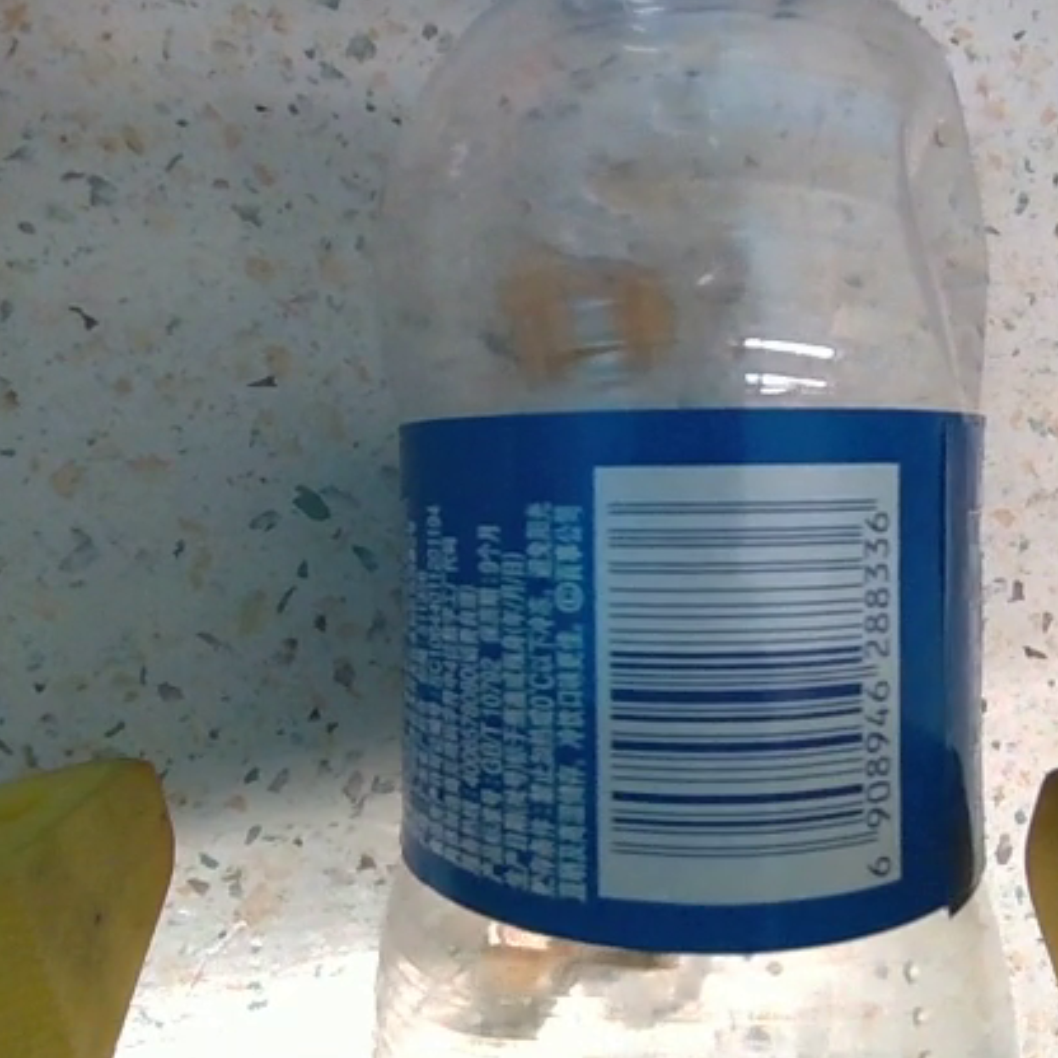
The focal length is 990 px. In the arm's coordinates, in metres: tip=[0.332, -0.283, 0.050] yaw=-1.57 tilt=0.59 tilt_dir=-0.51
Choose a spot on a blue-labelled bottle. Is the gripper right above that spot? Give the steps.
Blue-labelled bottle: pixel (596, 878)
Going straight down, the gripper lands at: (595, 820)
Offset right in the picture ~ -0.005 m
Offset up in the picture ~ 0.001 m
Picture right, in the arm's axes = (cos(yaw), sin(yaw)) = (cos(-1.57), sin(-1.57)) = (0.001, -1.000)
Picture up, in the arm's axes = (-sin(yaw), cos(yaw)) = (1.000, 0.001)
Move = offset right * picture right + offset up * picture up = -0.005 * (0.001, -1.000) + 0.001 * (1.000, 0.001) = (0.001, 0.005) m
New position = tip + move = (0.332, -0.283) + (0.001, 0.005) = (0.333, -0.278) m
Distance to move = sqrt(0.001**2 + 0.005**2) = 0.005 m
Lined up (within 0.02 m)? 0.005 < 0.02, so yes
